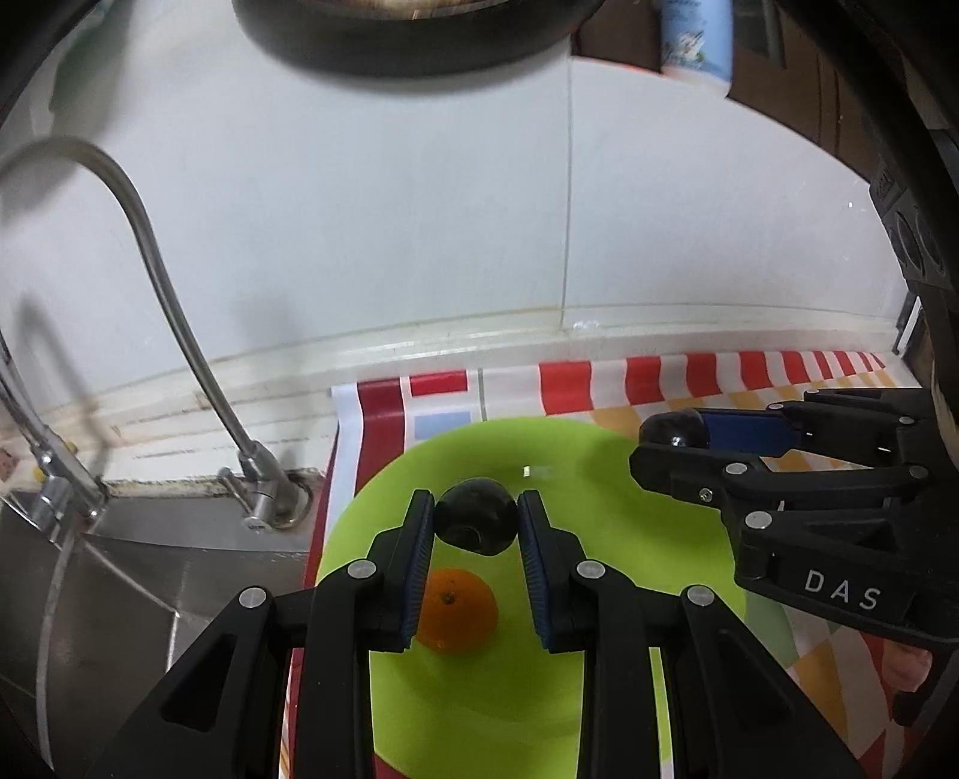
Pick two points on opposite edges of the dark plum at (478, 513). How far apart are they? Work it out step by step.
Actual span ≈ 2.5 cm
Endpoints: (466, 550), (490, 478)
Apparent span = √((490 − 466)² + (550 − 478)²) = 76 px
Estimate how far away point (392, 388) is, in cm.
26.4
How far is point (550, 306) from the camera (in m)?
0.262
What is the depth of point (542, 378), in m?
0.272
